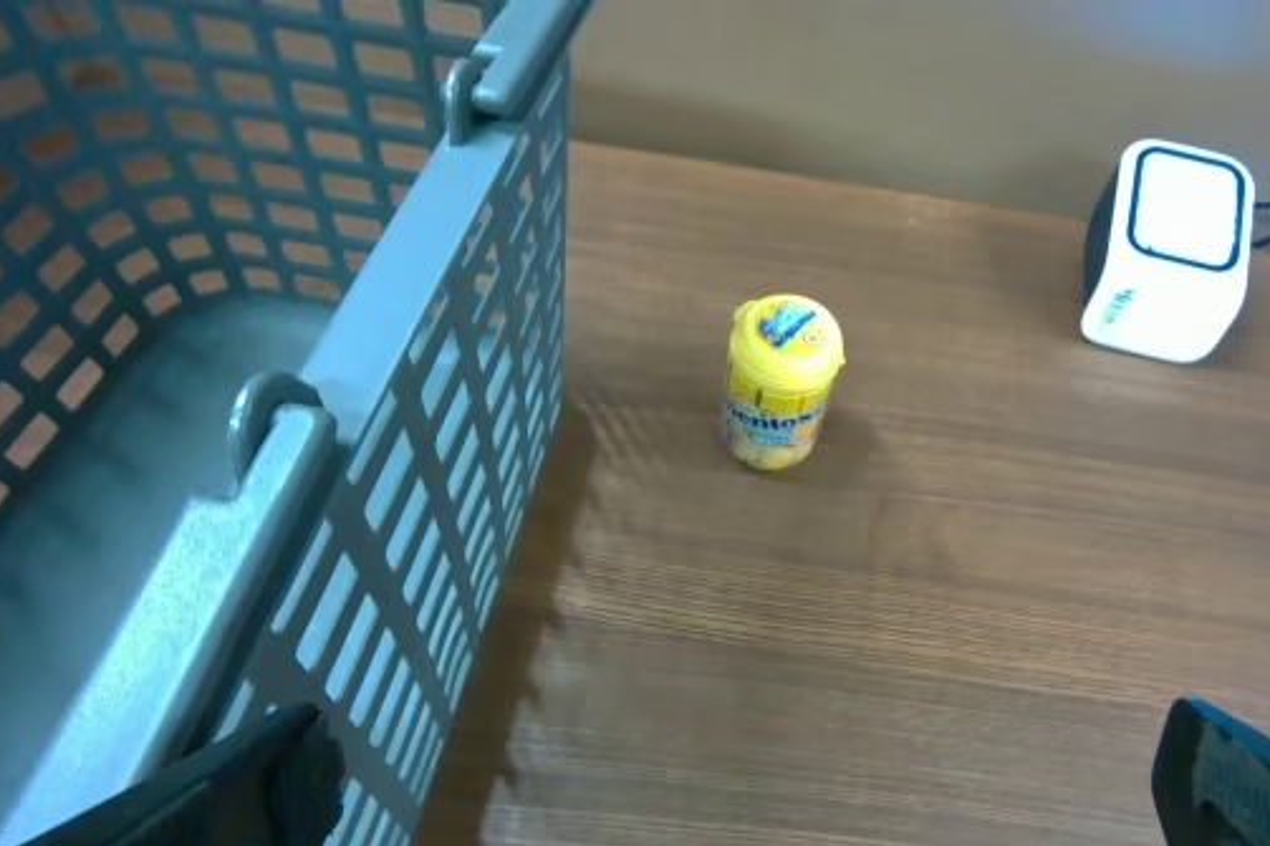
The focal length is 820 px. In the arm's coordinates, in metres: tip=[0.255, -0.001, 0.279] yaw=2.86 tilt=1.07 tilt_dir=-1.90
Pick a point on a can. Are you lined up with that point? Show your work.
Can: at (783, 362)
Spot straight below the gripper: below the image
Gap right in the image: about 0.034 m
Gap up in the image: about 0.241 m
Image right, in the arm's axes = (cos(yaw), sin(yaw)) = (cos(2.86), sin(2.86)) = (-0.961, 0.278)
Image up, in the arm's axes = (-sin(yaw), cos(yaw)) = (-0.278, -0.961)
Move = gap right * image right + gap up * image up = 0.034 * (-0.961, 0.278) + 0.241 * (-0.278, -0.961) = (-0.100, -0.222) m
Goal = tip + move = (0.255, -0.001) + (-0.100, -0.222) = (0.155, -0.223) m
Distance to move = sqrt((-0.100)^2 + (-0.222)^2) = 0.243 m
Lined up (within 0.02 m)? 0.243 >= 0.02, so no
